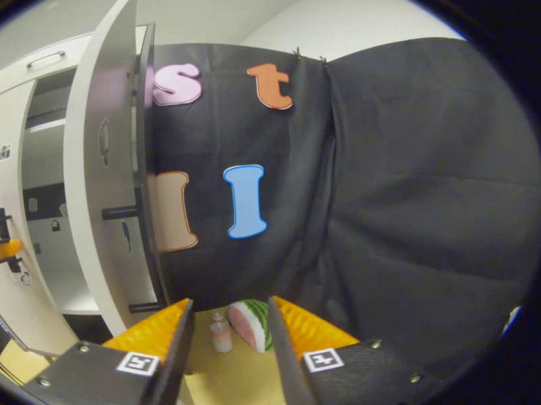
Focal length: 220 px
The black cloth wall @ column 401, row 201 appears at a camera distance of 56 centimeters.
The black cloth wall @ column 401, row 201 and the watermelon-slice toy @ column 251, row 325 are 59 centimeters apart.
Relative to the camera, the watermelon-slice toy @ column 251, row 325 sits at a depth of 51 centimeters.
